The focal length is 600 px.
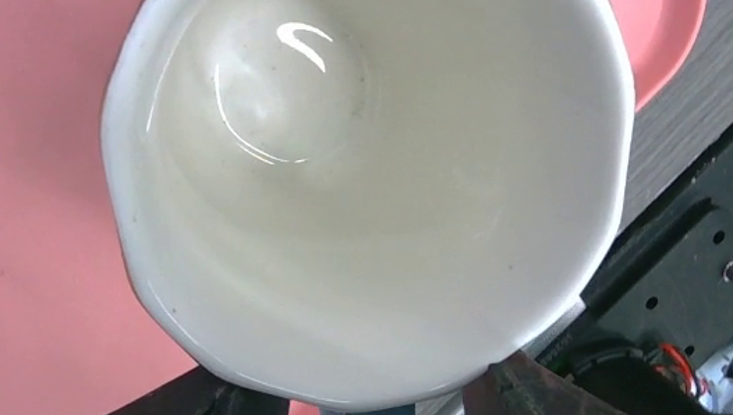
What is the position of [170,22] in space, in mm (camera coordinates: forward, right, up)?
(78, -24, 23)

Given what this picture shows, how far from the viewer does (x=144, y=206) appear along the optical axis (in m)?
0.085

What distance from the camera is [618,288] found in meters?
0.256

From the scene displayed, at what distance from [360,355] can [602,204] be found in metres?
0.050

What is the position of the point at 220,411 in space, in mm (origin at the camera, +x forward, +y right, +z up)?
(88, -22, -30)

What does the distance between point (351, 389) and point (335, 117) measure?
0.064 meters

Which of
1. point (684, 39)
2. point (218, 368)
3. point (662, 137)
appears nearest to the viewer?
point (218, 368)

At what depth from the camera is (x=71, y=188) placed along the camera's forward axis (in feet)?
0.608

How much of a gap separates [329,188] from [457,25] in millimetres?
45

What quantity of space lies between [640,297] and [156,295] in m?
0.225

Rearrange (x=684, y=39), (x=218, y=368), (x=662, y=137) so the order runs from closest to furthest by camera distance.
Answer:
(x=218, y=368)
(x=684, y=39)
(x=662, y=137)

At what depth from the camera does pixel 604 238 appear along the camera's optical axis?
0.340 ft

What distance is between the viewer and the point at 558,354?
0.253 meters

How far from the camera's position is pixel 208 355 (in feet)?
0.302

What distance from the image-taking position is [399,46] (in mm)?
124

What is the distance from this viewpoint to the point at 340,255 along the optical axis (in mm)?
122

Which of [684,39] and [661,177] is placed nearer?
[684,39]

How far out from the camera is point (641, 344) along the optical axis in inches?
10.13

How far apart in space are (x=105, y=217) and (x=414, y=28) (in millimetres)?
123

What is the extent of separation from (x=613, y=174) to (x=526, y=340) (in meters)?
0.033

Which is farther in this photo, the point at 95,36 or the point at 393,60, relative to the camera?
the point at 95,36

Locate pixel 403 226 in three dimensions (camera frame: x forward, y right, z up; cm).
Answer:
(12.3, 0.8, -0.4)

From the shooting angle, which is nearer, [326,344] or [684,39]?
[326,344]
